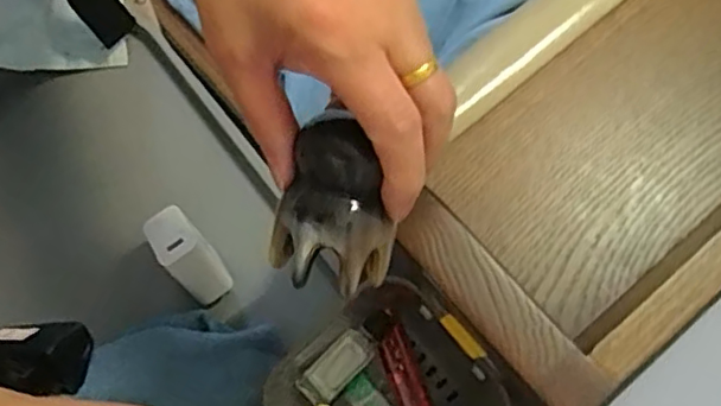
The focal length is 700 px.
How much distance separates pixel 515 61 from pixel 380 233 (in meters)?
0.168

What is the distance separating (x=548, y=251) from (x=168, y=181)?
1.064 feet

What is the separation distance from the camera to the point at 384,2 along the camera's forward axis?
9.49 inches

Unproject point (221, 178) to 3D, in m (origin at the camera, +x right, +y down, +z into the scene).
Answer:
(-0.111, -0.019, 0.563)

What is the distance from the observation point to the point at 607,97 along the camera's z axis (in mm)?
371

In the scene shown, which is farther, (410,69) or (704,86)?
(704,86)

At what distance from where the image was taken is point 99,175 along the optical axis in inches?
21.74

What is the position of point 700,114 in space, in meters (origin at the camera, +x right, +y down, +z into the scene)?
(0.177, -0.046, 0.368)

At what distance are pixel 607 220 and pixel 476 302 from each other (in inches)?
4.31

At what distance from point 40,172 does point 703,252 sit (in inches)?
18.25

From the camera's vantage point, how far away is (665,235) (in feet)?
1.167

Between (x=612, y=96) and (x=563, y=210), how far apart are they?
6.8 centimetres

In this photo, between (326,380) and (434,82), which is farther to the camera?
(326,380)

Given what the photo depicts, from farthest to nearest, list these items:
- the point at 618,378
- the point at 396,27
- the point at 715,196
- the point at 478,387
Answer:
the point at 478,387
the point at 715,196
the point at 618,378
the point at 396,27

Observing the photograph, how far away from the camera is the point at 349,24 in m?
0.231

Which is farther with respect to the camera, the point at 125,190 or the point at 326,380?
the point at 125,190

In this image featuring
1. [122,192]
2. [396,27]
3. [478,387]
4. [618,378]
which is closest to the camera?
[396,27]

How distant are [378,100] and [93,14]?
1.179ft

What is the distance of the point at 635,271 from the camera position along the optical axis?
35.1 centimetres

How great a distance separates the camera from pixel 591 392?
27.7cm

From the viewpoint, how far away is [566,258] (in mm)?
353

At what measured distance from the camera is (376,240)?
264mm

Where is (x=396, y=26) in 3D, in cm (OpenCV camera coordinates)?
(1.2, -6.1, 24.3)
